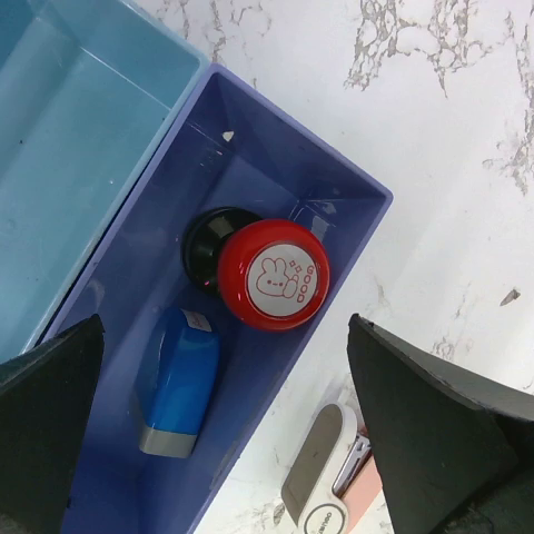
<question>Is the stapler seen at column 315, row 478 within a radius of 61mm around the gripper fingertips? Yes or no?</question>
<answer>No</answer>
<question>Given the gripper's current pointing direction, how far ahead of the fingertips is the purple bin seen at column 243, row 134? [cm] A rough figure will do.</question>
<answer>7cm</answer>
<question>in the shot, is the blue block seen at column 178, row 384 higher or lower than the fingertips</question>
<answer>Lower</answer>
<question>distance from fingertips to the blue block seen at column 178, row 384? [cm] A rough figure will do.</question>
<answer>3cm</answer>
